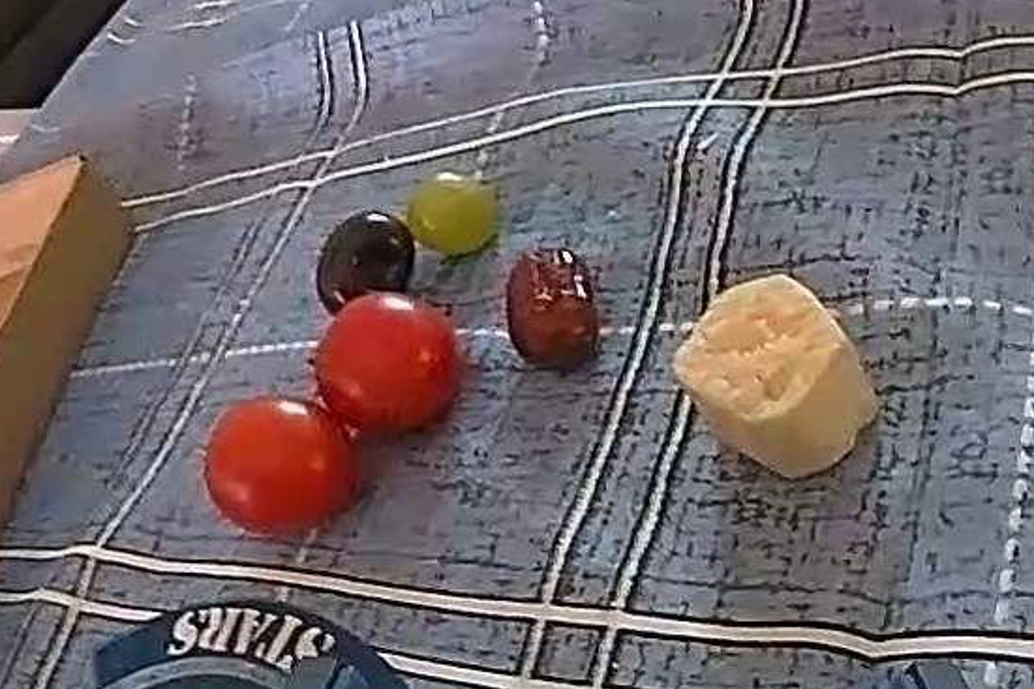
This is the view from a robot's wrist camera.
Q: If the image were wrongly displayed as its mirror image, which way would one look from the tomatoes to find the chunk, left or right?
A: left
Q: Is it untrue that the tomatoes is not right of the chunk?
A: no
